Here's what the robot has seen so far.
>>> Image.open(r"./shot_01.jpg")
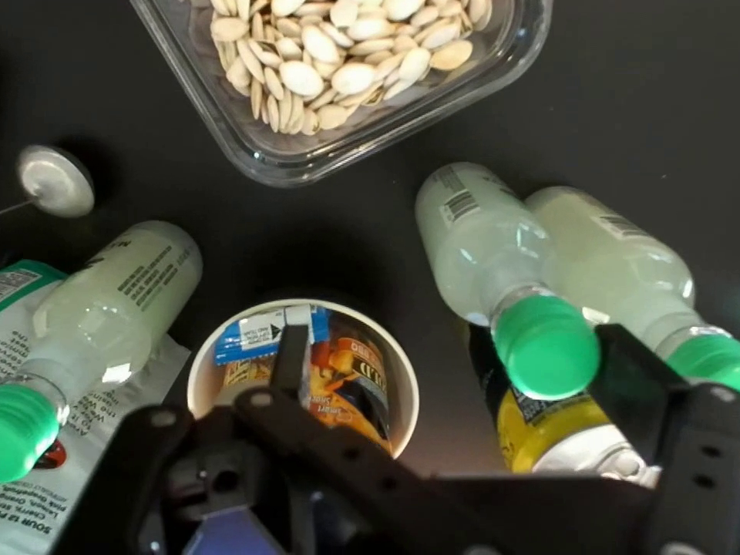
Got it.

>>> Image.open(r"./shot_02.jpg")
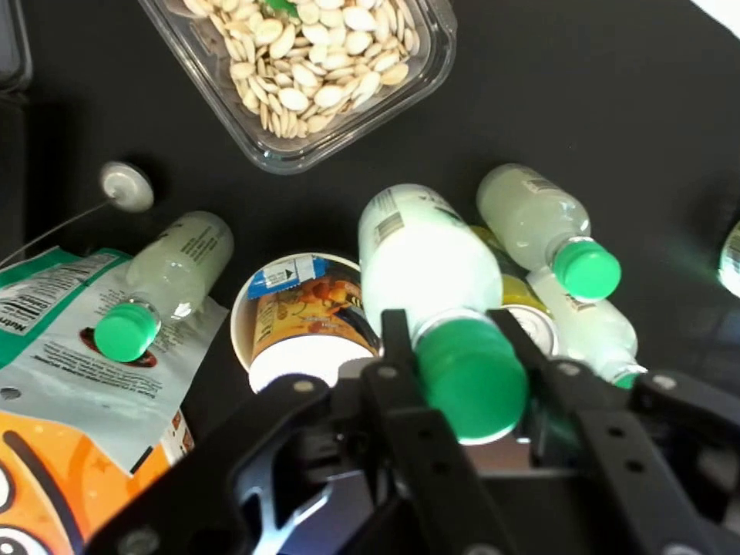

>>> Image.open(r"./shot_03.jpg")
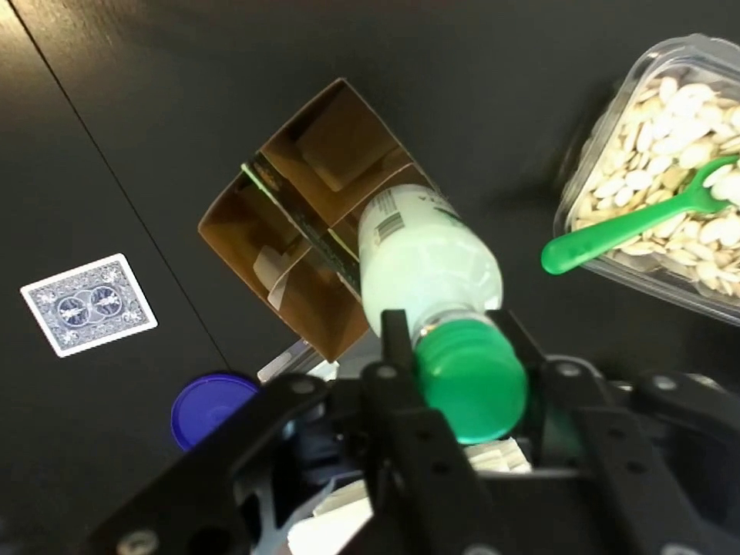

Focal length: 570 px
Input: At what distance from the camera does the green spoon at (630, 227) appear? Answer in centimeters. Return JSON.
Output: {"value_cm": 35.5}
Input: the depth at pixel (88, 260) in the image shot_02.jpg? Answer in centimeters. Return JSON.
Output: {"value_cm": 39.2}
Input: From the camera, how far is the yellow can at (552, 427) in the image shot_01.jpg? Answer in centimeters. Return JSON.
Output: {"value_cm": 19.5}
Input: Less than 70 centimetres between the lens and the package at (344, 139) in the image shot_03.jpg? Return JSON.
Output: {"value": true}
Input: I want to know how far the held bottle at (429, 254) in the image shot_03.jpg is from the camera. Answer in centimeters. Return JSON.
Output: {"value_cm": 19.8}
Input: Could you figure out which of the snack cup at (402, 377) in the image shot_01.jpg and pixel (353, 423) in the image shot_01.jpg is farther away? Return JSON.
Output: {"value": "snack cup at (402, 377) in the image shot_01.jpg"}
